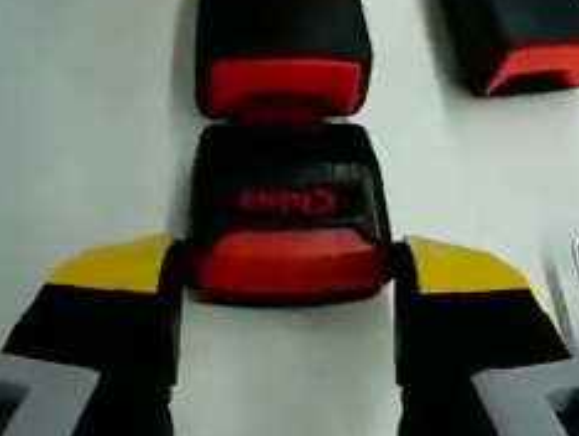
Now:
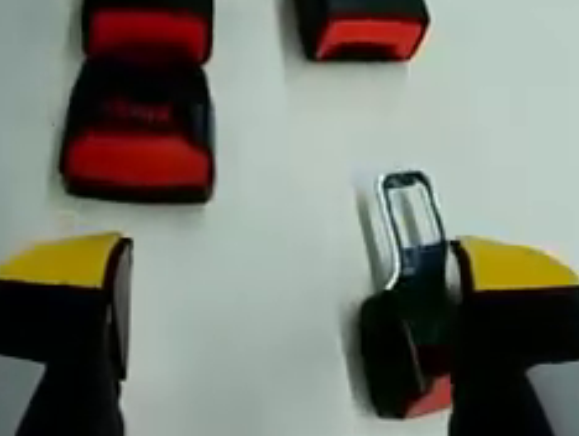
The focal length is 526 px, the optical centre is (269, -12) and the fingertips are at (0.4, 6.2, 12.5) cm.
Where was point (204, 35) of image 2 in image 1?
[356, 82]
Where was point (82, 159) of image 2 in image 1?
[223, 263]
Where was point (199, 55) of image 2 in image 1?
[350, 104]
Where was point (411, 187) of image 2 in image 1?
out of view
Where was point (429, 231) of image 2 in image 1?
out of view
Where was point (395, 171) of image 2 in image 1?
out of view
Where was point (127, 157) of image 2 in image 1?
[288, 258]
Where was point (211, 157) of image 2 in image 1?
[389, 241]
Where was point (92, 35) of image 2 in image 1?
[212, 86]
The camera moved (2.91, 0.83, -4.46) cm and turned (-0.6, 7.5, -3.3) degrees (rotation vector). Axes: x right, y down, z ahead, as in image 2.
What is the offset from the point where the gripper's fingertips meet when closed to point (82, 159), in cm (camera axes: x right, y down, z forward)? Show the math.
Same point in image 1: (223, 263)
Lens distortion: too large to triangulate
Depth by eye ≈ 15.1 cm
Right of the camera ≈ -5.8 cm
Down from the camera ≈ 5.4 cm
Offset = (right, down, depth) - fingertips = (-5.8, 5.4, 15.1) - (0.4, 6.2, 12.5) = (-6.2, -0.8, 2.6) cm
Between the fingers? no
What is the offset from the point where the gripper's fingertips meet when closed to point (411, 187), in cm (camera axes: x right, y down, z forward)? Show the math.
Same point in image 1: out of view, so can't triangulate
Depth by eye ≈ 18.4 cm
Right of the camera ≈ 5.4 cm
Down from the camera ≈ 7.5 cm
Offset = (right, down, depth) - fingertips = (5.4, 7.5, 18.4) - (0.4, 6.2, 12.5) = (5.0, 1.3, 5.9) cm
Between the fingers? no
